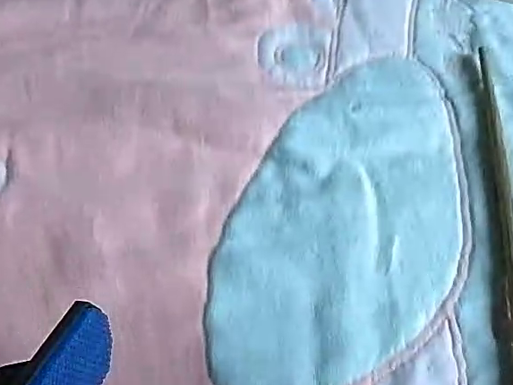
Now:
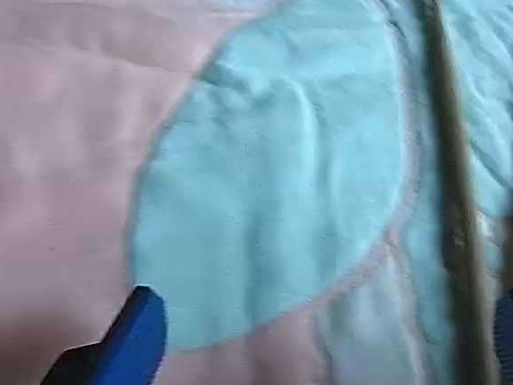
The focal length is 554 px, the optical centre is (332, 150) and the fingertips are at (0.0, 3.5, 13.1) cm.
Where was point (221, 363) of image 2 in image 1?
out of view
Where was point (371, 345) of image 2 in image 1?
out of view
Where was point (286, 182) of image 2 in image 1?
[350, 261]
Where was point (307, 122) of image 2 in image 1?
[369, 202]
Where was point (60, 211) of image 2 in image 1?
[140, 288]
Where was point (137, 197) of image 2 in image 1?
[212, 276]
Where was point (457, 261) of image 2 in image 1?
[506, 332]
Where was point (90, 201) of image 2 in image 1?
[168, 280]
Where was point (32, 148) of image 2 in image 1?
[110, 226]
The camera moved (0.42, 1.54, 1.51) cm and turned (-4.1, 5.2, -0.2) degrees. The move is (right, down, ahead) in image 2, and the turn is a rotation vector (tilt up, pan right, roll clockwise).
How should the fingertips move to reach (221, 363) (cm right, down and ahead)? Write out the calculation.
Same point in image 1: out of view, so can't triangulate
Depth ≈ 14.2 cm
Right of the camera ≈ -3.0 cm
Down from the camera ≈ 5.8 cm
From the fingertips = (right, down, depth) - fingertips = (-3.0, 5.8, 14.2) - (0.0, 3.5, 13.1) = (-3.0, 2.3, 1.1) cm
Between the fingers? no
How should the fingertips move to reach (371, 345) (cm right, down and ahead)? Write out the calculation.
Same point in image 1: out of view, so can't triangulate
Depth ≈ 15.4 cm
Right of the camera ≈ 1.2 cm
Down from the camera ≈ 5.7 cm
From the fingertips = (right, down, depth) - fingertips = (1.2, 5.7, 15.4) - (0.0, 3.5, 13.1) = (1.2, 2.2, 2.3) cm
Between the fingers? no
